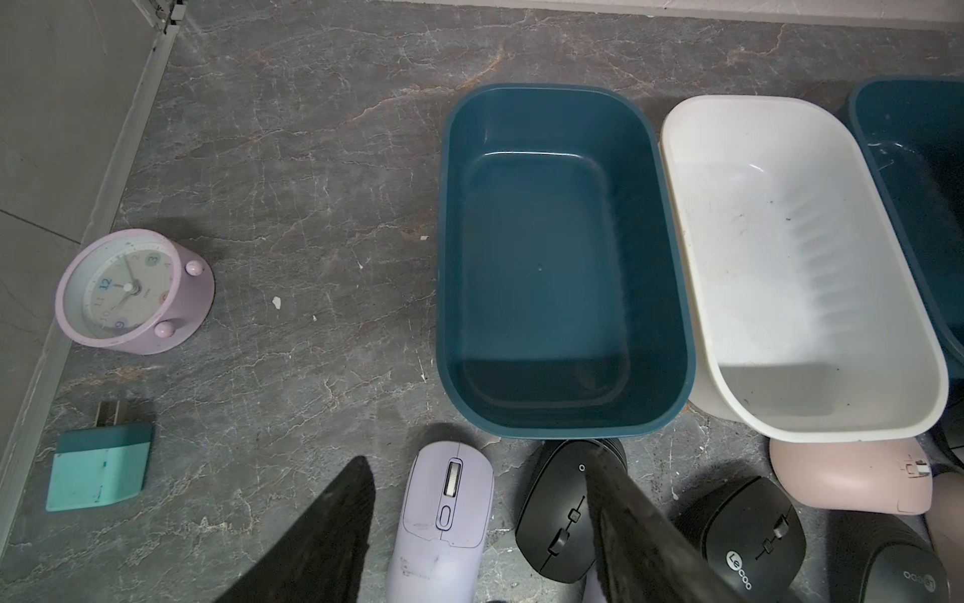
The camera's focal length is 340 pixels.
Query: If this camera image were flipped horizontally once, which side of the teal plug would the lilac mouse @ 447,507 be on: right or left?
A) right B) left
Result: B)
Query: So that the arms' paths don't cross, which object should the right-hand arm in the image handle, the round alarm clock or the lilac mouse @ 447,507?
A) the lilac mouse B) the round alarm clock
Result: A)
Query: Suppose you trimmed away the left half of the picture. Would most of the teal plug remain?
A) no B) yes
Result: A)
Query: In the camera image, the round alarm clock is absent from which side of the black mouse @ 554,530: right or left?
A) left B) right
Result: B)
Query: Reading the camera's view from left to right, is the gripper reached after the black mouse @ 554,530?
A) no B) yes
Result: A)
